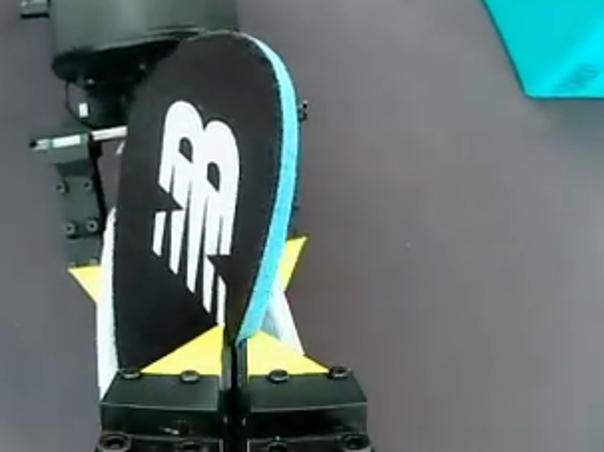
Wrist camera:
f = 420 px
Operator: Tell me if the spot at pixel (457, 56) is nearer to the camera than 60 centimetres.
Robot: Yes
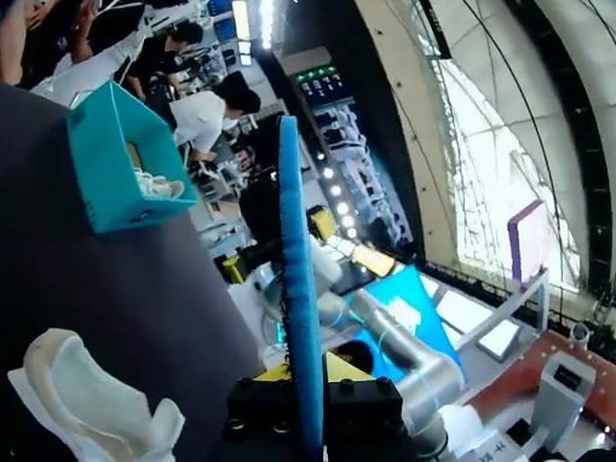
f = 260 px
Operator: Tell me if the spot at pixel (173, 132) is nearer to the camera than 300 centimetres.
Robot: Yes
